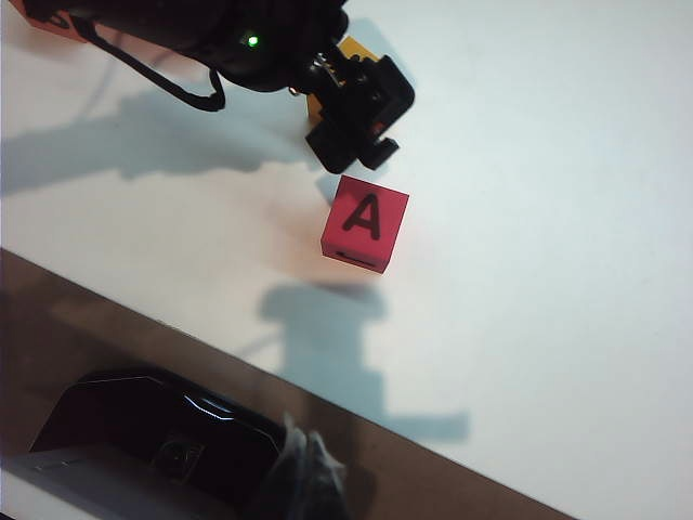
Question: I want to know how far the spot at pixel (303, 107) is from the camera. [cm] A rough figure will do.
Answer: 41

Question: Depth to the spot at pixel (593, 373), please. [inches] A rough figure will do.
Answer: 15

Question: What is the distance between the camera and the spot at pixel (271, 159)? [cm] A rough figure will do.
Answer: 40

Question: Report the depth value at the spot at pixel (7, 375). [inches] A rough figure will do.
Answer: 43

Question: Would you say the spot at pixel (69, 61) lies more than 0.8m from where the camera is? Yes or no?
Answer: no

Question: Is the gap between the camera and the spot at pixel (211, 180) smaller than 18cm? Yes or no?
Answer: no

